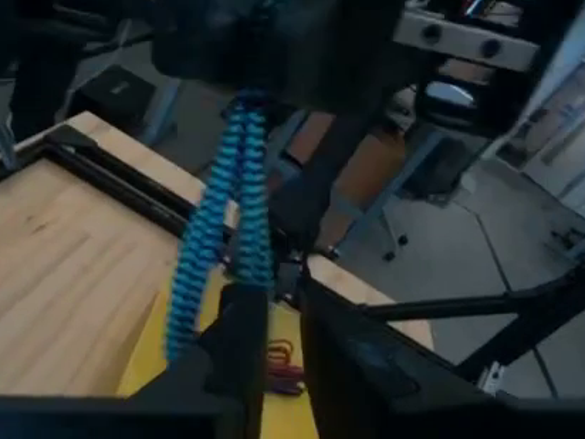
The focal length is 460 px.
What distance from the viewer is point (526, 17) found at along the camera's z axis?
0.162 metres

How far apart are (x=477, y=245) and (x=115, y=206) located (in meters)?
4.083

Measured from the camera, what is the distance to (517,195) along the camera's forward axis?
6.054 m

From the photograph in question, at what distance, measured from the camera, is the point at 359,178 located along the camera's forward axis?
235.7 cm

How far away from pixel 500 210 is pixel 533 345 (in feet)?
17.016

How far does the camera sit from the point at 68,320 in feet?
1.562

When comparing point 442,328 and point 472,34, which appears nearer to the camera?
point 472,34

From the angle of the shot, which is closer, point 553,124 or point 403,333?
point 403,333

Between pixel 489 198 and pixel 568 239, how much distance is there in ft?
3.454

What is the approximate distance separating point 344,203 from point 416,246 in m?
1.294

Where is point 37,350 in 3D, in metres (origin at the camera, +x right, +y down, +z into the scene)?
(-0.254, 0.130, 0.431)

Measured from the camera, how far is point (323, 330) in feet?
0.285

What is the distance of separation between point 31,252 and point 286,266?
341 millimetres

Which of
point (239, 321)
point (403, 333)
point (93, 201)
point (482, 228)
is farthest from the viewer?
point (482, 228)

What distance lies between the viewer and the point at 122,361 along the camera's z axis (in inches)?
18.82

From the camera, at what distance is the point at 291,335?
658mm

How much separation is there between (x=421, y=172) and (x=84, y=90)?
6.585 feet

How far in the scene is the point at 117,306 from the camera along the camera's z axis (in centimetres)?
52.7

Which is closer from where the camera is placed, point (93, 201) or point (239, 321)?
point (239, 321)

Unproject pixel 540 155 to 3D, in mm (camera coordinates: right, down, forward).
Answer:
(2990, -771, 5889)

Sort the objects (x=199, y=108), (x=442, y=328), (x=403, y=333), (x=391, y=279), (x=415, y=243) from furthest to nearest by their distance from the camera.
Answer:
(x=415, y=243)
(x=199, y=108)
(x=391, y=279)
(x=442, y=328)
(x=403, y=333)

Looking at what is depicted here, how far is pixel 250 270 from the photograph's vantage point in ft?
0.400

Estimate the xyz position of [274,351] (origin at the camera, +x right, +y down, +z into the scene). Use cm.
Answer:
(-2.4, 17.4, 60.0)
